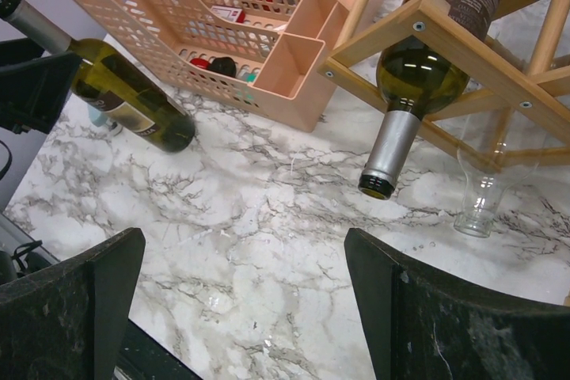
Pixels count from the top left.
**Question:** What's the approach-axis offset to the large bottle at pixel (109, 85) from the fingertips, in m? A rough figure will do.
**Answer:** ~0.28 m

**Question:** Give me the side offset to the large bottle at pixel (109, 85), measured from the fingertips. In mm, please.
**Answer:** Left: 170 mm

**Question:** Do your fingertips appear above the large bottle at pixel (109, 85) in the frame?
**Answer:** No

